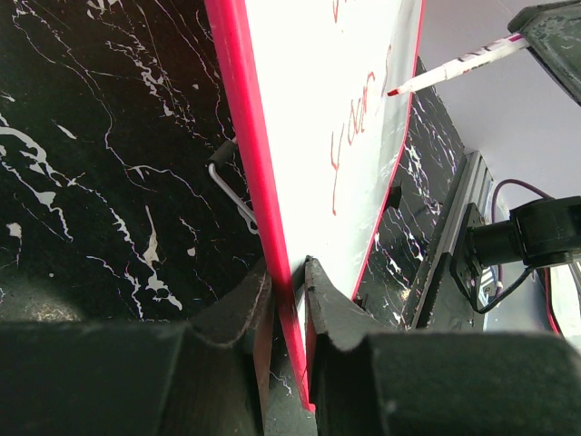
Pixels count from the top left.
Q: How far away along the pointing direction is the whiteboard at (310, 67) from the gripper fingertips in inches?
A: 1.0 inches
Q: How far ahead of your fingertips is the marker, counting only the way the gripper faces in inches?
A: 4.9 inches
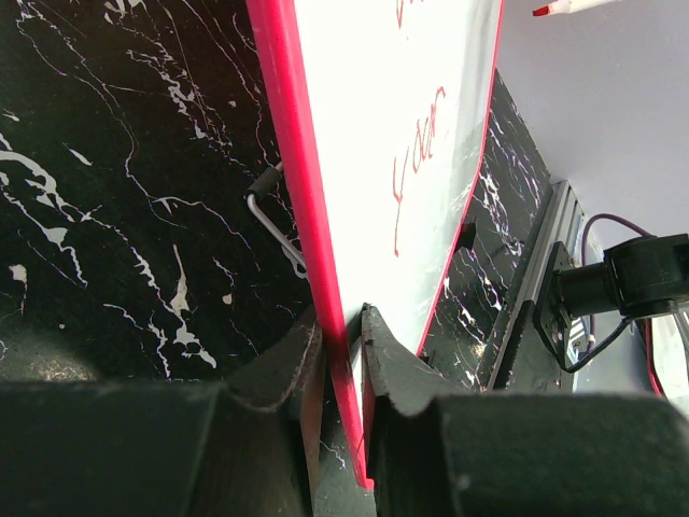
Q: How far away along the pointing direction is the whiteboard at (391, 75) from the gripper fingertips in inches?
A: 1.7 inches
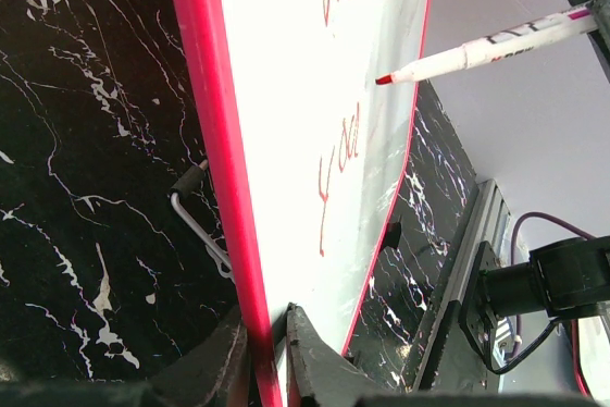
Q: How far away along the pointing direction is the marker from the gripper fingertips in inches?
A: 3.4 inches
